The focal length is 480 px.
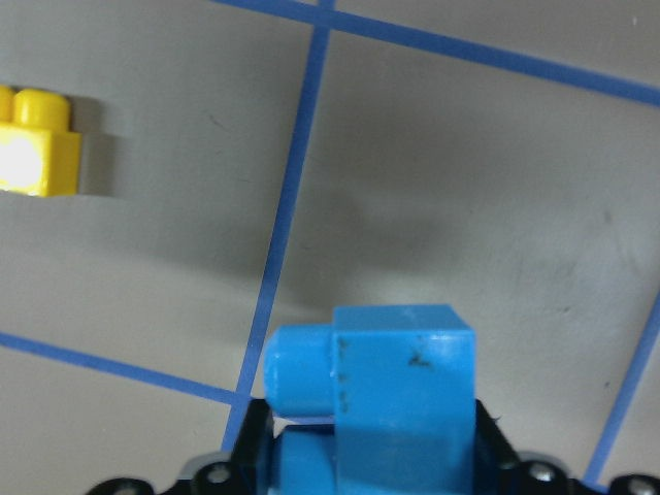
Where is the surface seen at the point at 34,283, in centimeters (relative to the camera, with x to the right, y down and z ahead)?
(-19.0, 2.3, 30.1)

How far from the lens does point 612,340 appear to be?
11.62 inches

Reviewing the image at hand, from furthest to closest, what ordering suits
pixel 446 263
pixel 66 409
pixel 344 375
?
pixel 66 409
pixel 446 263
pixel 344 375

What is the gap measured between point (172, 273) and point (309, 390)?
181 mm

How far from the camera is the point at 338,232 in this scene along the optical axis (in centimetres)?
28.6

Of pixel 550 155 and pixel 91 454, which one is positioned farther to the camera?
pixel 91 454

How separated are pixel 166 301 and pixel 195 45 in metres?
0.152

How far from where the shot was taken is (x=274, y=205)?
0.931ft

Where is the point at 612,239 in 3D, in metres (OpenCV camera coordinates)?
(0.159, -0.004, 0.281)

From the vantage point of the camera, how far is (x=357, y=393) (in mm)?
135

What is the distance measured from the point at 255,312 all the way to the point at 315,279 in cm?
4.3

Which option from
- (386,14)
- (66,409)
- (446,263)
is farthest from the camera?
(66,409)

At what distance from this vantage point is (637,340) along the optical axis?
11.61 inches

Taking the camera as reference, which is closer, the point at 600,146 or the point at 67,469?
the point at 600,146

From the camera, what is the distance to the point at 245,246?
0.290 m

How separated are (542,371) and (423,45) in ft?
0.682

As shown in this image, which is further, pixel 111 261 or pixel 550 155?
pixel 111 261

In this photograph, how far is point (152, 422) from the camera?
0.318m

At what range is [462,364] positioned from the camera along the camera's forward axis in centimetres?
13.4

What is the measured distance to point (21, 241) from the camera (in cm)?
29.5

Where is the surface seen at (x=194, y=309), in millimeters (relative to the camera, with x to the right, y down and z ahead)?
(-90, 40, 301)

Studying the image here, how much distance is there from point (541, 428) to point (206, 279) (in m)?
0.234
